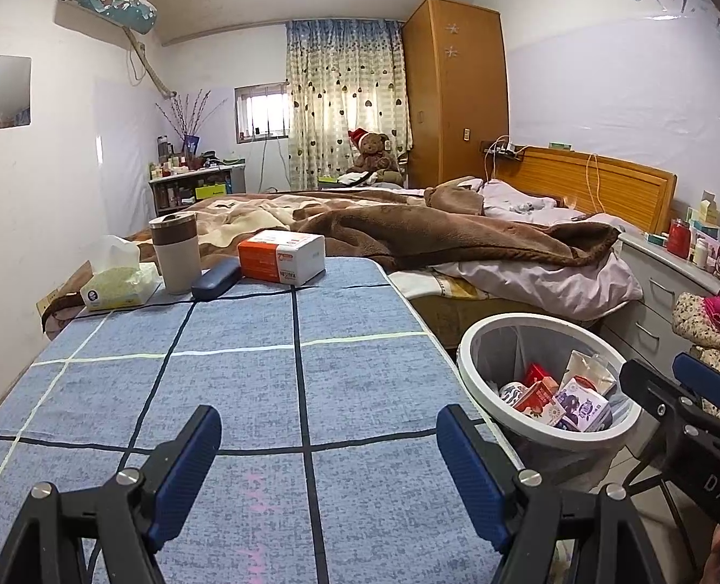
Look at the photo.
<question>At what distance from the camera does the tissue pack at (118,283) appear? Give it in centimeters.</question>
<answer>~45cm</answer>
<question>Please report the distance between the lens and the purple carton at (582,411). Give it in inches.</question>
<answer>~12in</answer>
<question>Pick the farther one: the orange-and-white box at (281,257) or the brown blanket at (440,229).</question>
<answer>the brown blanket</answer>
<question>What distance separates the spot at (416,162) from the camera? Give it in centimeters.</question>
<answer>~251cm</answer>
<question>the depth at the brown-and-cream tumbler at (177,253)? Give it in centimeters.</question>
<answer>~49cm</answer>
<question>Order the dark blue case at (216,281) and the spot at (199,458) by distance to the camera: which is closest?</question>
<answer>the spot at (199,458)</answer>
